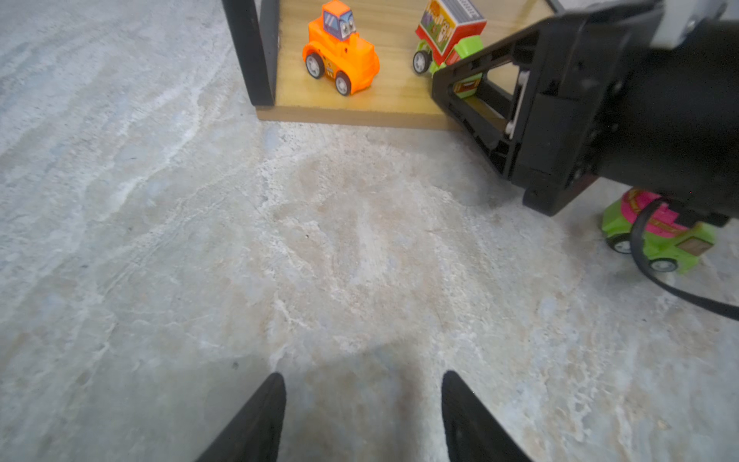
**Distance of the pink-green car @ (659, 236) relative to the bare table @ (160, 240)?**
256 mm

**Straight-line distance, the spot at (611, 384) to the spot at (614, 322)?**
31 mm

**Given 200 mm, is the bare table @ (160, 240) nearer the camera than that?**
yes

**Estimate the camera's range to the pink-green car @ (659, 236).**
139 mm

**Length of the straight line joining the spot at (617, 87) and the spot at (640, 223)?**
73 mm

